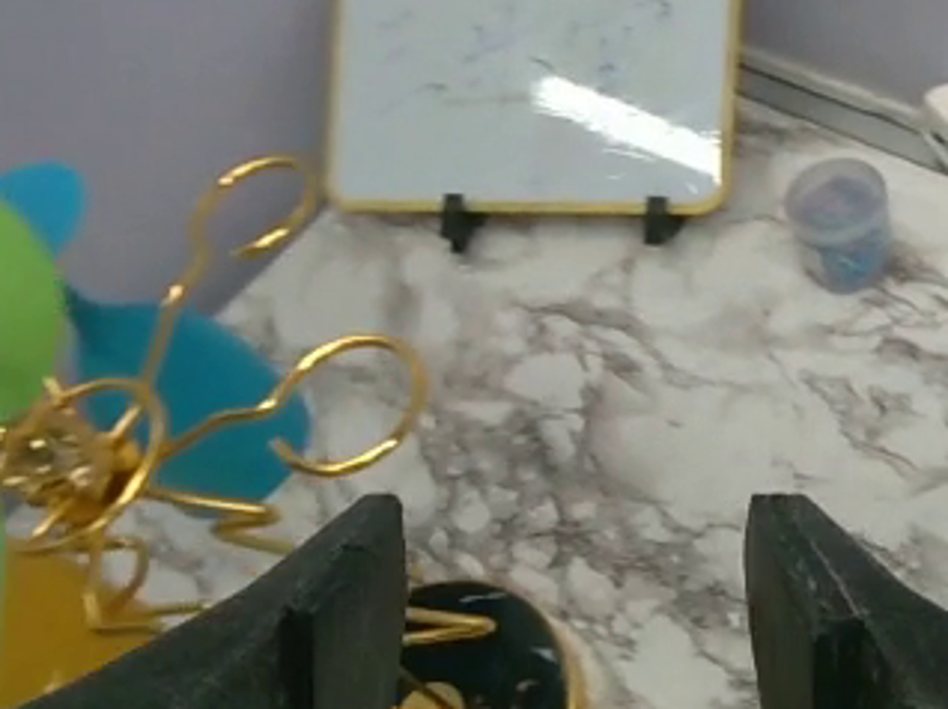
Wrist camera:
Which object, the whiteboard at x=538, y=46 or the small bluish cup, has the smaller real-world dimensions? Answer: The small bluish cup
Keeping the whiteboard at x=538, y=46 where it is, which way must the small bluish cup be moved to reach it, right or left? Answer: Left
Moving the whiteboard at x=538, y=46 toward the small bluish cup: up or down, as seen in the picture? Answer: Down
